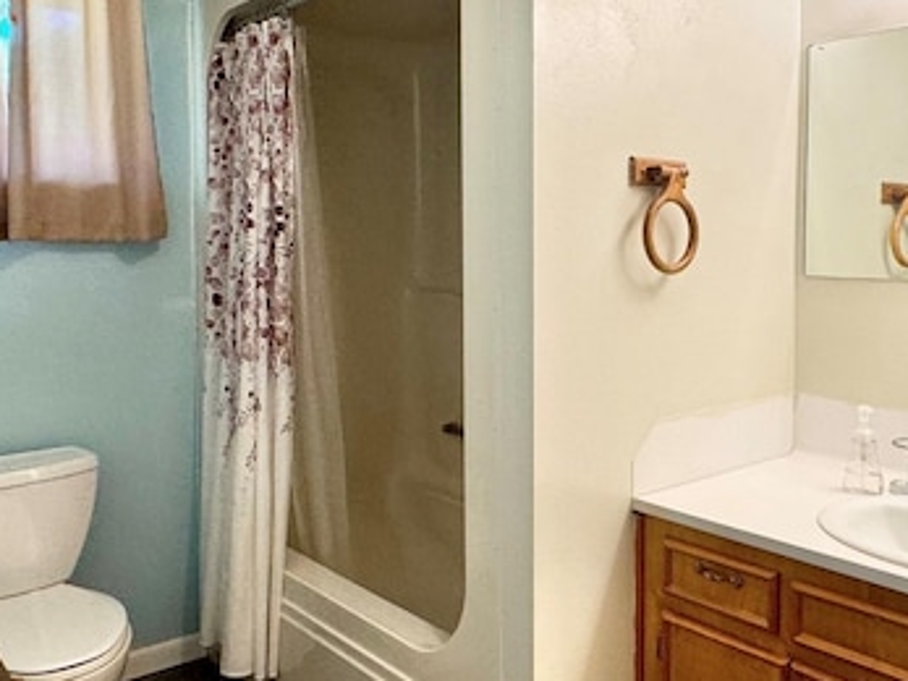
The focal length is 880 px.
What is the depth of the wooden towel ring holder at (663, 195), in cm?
180.6
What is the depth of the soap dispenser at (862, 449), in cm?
193.0
